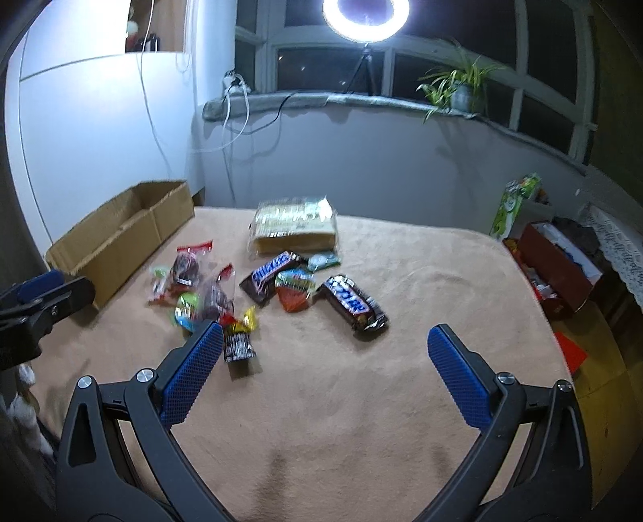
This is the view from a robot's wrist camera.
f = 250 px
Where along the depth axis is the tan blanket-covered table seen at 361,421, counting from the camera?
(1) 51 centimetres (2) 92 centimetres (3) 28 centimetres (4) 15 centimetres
4

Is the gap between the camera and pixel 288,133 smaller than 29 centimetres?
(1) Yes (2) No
2

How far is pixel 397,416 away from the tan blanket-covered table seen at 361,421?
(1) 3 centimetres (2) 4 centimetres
1

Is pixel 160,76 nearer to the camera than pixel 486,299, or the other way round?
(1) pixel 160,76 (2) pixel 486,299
2

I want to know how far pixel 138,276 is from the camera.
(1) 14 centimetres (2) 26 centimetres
2

